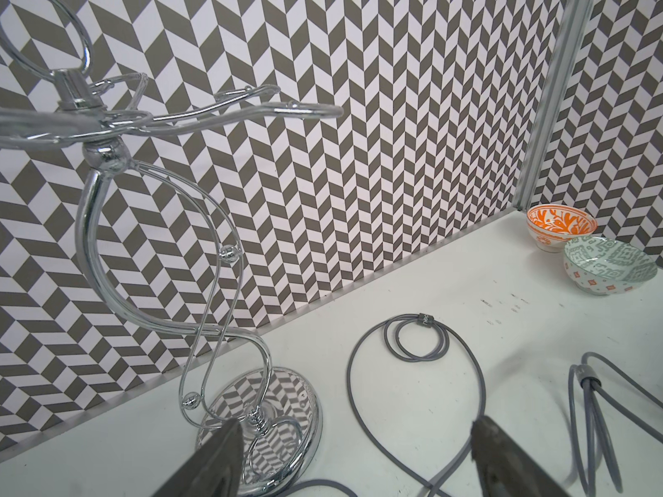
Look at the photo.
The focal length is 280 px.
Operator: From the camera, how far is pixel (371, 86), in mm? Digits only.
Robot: 396
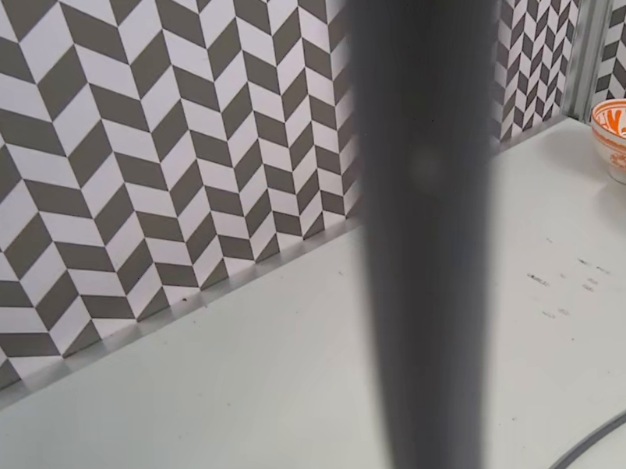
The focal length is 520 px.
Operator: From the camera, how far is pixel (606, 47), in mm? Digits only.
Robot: 644
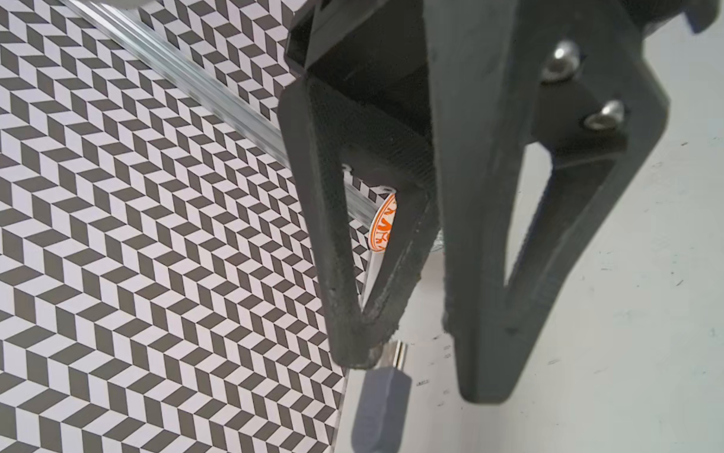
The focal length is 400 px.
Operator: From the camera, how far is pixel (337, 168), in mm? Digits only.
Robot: 115
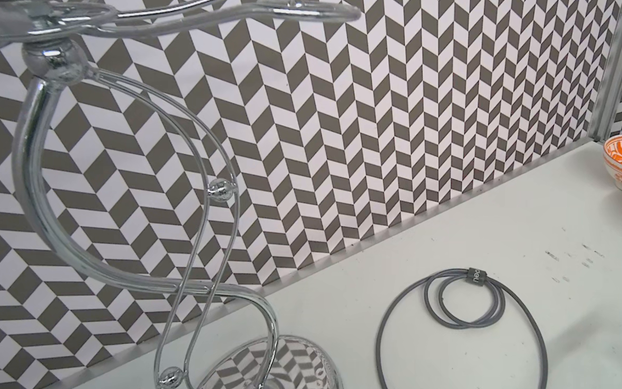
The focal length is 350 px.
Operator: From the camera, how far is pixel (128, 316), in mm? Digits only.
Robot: 447
